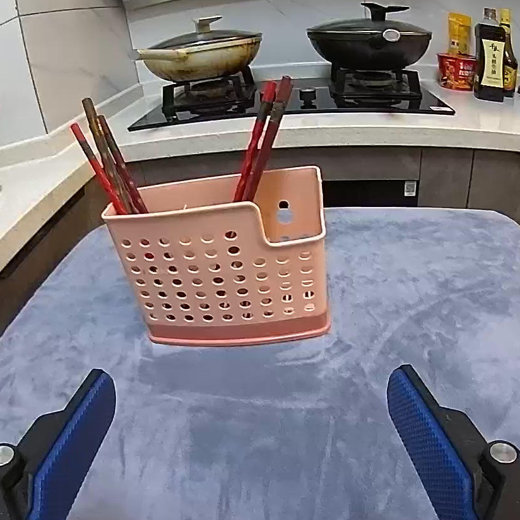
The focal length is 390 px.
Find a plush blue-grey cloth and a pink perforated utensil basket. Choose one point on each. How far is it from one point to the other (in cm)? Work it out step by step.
Plush blue-grey cloth: pixel (251, 517), depth: about 23.4 cm
Pink perforated utensil basket: pixel (216, 269), depth: about 32.8 cm
Difference across the image: about 17.5 cm
Depth difference = 32.8 - 23.4 = 9.4 cm
Total distance = sqrt(difference across the image^2 + depth difference^2) = sqrt(17.5^2 + 9.4^2) = 19.9 cm
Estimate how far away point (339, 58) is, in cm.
83.2
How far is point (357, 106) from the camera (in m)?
0.794
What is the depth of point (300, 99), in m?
0.878
